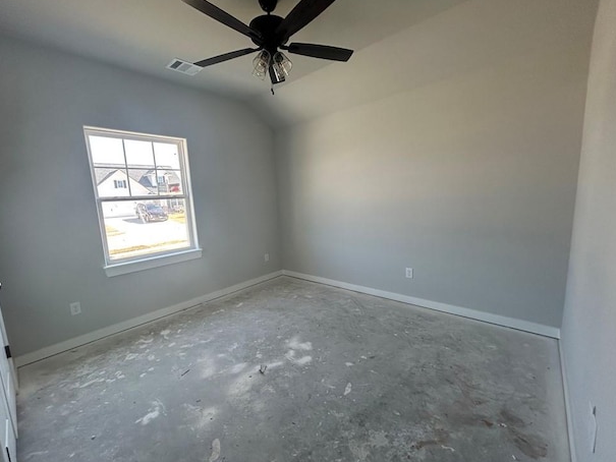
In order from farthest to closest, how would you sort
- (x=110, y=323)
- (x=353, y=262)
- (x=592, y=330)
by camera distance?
1. (x=353, y=262)
2. (x=110, y=323)
3. (x=592, y=330)

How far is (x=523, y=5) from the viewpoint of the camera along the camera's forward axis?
6.74 ft

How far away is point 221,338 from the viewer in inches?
107

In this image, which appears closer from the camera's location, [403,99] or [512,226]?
[512,226]

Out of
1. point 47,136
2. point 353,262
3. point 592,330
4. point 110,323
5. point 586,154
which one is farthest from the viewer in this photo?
point 353,262

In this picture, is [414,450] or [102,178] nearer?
[414,450]

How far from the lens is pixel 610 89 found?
1394 mm

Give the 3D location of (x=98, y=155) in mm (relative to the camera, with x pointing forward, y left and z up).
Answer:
(2772, 2077, 748)

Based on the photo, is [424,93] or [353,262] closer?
[424,93]

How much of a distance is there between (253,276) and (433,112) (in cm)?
317

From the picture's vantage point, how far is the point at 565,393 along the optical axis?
6.07ft

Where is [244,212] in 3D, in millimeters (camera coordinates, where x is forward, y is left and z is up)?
(4147, 930, 273)

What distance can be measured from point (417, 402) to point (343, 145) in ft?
9.72

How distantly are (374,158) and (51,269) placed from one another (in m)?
3.50

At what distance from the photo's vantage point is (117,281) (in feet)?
9.54

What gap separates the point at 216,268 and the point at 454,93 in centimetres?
340

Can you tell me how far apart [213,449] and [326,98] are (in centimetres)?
353

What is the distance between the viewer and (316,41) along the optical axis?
2.49 m

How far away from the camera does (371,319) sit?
9.98 feet

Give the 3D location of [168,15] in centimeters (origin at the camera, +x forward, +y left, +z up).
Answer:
(204, 100, 154)

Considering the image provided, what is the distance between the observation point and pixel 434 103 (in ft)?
9.78

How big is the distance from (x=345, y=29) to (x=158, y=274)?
3.07 metres

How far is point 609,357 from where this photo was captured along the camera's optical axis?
1004 millimetres
